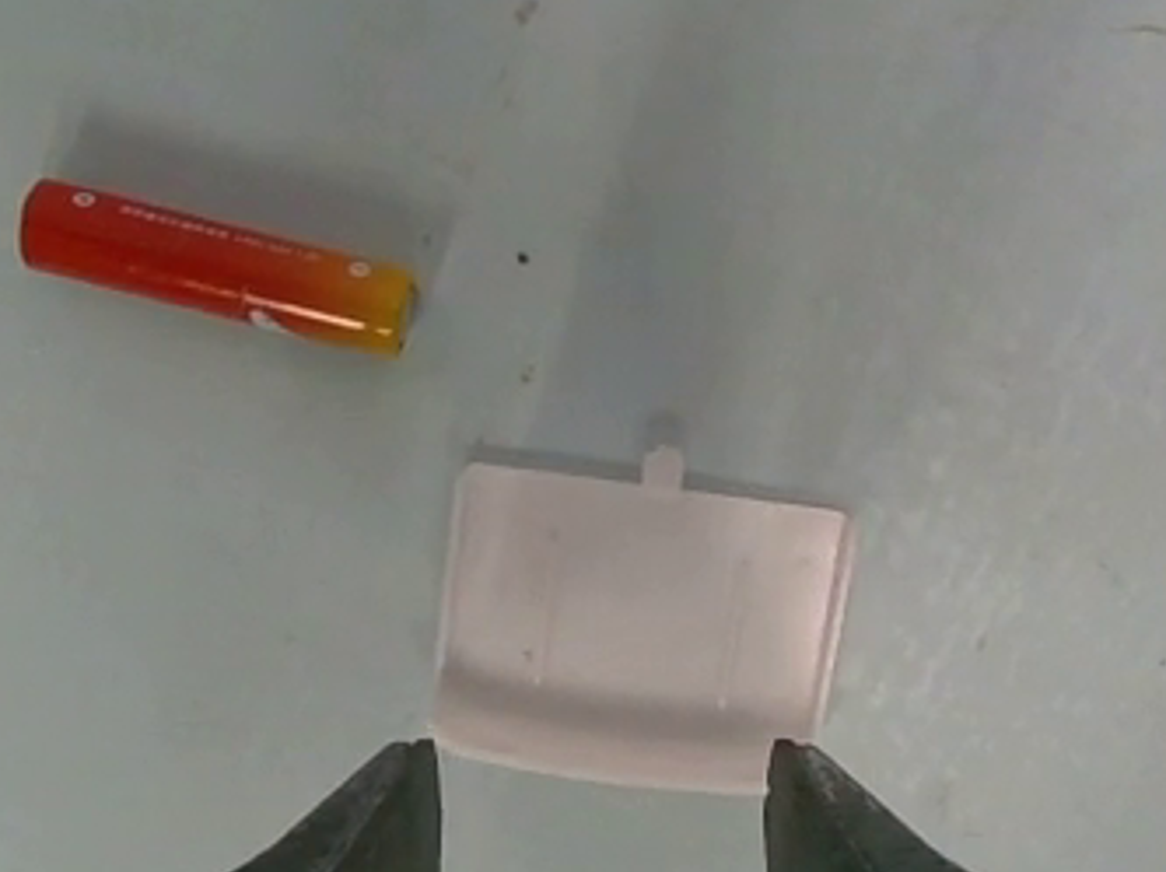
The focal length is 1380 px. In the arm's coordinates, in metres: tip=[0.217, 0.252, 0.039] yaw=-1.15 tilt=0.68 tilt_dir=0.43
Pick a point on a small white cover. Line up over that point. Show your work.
Small white cover: pixel (639, 632)
Going straight down, the gripper lands at: (604, 713)
Error right in the picture ≈ 0.004 m
Error up in the picture ≈ 0.010 m
Picture right, in the arm's axes = (cos(yaw), sin(yaw)) = (cos(-1.15), sin(-1.15)) = (0.408, -0.913)
Picture up, in the arm's axes = (-sin(yaw), cos(yaw)) = (0.913, 0.408)
Move = error right · picture right + error up · picture up = 0.004 · (0.408, -0.913) + 0.010 · (0.913, 0.408) = (0.011, 0.000) m
Target = tip + move = (0.217, 0.252) + (0.011, 0.000) = (0.228, 0.252) m
Length of the move = √(0.011² + 0.000²) = 0.011 m
Lined up already (within 0.02 m)? 0.011 < 0.02, so yes
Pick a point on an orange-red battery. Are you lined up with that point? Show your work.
Orange-red battery: pixel (92, 236)
Going straight down, the gripper lands at: (604, 713)
Error right in the picture ≈ -0.056 m
Error up in the picture ≈ 0.058 m
Picture right, in the arm's axes = (cos(yaw), sin(yaw)) = (cos(-1.15), sin(-1.15)) = (0.408, -0.913)
Picture up, in the arm's axes = (-sin(yaw), cos(yaw)) = (0.913, 0.408)
Move = error right · picture right + error up · picture up = -0.056 · (0.408, -0.913) + 0.058 · (0.913, 0.408) = (0.030, 0.075) m
Target = tip + move = (0.217, 0.252) + (0.030, 0.075) = (0.247, 0.327) m
Length of the move = √(0.030² + 0.075²) = 0.081 m
Lined up (within 0.02 m)? 0.081 ≥ 0.02, so no
